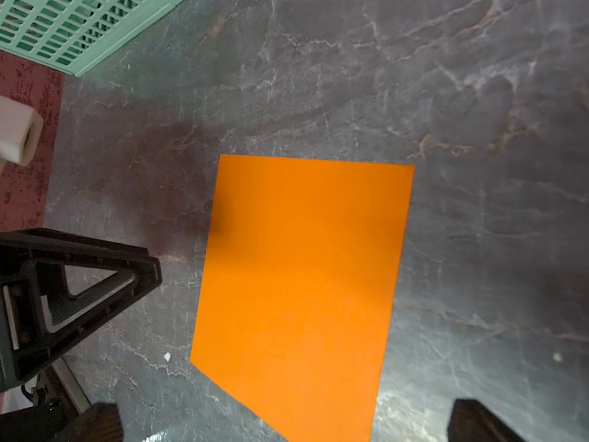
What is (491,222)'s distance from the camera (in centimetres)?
14.1

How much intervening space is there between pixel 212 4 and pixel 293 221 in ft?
0.610

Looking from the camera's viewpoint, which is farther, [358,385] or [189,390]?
[189,390]

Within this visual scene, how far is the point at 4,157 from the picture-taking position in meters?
0.195

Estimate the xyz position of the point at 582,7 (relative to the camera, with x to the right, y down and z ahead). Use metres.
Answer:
(0.100, -0.069, 0.128)

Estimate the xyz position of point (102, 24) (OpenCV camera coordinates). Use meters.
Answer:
(-0.195, -0.186, 0.351)

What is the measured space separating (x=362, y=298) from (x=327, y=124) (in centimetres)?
8.9

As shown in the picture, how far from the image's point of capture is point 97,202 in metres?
0.404

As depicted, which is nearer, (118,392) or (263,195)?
(263,195)

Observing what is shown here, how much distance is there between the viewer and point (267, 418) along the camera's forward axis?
207mm

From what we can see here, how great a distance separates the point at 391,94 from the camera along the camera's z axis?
17.2 centimetres

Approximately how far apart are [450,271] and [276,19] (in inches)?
7.01

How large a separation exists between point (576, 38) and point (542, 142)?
34mm

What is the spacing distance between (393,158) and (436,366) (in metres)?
0.087

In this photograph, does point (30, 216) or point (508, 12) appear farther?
point (30, 216)

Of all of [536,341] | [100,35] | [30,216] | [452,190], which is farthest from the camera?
[30,216]

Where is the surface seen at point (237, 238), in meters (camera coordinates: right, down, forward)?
(-0.039, 0.011, 0.237)

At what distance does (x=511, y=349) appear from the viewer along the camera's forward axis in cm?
13.3

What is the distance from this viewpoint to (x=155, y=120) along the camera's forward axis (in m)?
0.324

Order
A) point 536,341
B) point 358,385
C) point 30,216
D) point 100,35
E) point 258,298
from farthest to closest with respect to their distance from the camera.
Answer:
point 30,216
point 100,35
point 258,298
point 358,385
point 536,341

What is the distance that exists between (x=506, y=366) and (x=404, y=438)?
53 mm

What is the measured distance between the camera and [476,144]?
5.76 inches

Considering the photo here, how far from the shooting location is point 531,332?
0.130m
